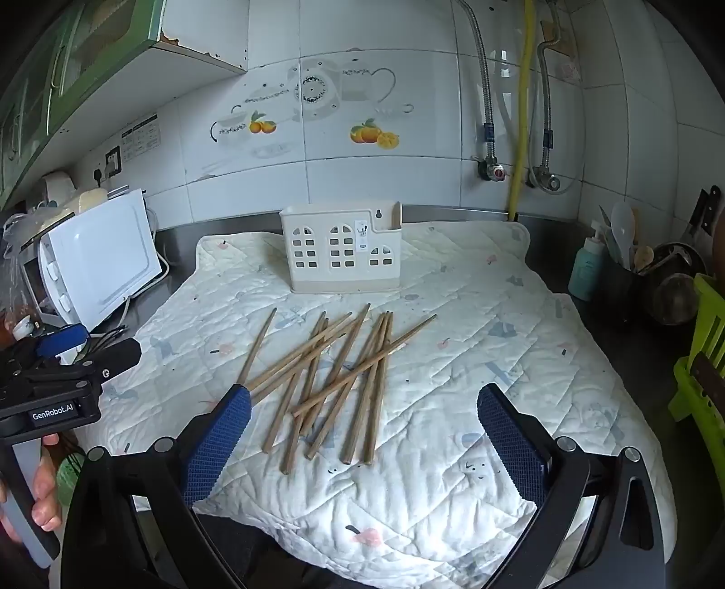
1. dist the spot at [241, 467] to the spot at [299, 210]?
(1) 397 mm (2) 230 mm
1
2. is the spot at [241, 467] nearer to camera compared to the spot at [203, 332]
(1) No (2) Yes
2
3. I'd like the distance from the camera to the spot at [571, 422].
(1) 213 mm (2) 116 mm (3) 392 mm (4) 63 mm
1
4. Report the depth value at the spot at [207, 332].
(1) 387 mm (2) 210 mm
1
5. What depth would a depth sensor at the camera report for the spot at [387, 308]?
(1) 2089 mm (2) 426 mm (3) 724 mm (4) 1230 mm
2
6. What depth would a depth sensor at the camera report for the spot at [299, 210]?
(1) 2383 mm (2) 450 mm (3) 1367 mm (4) 785 mm
2
7. How much distance lies between the spot at [571, 422] and the spot at [368, 242], point to point?
(1) 636 mm (2) 375 mm (3) 221 mm (4) 130 mm
2
8. Give me the range from the camera to the spot at [368, 242].
(1) 429 mm (2) 743 mm
1
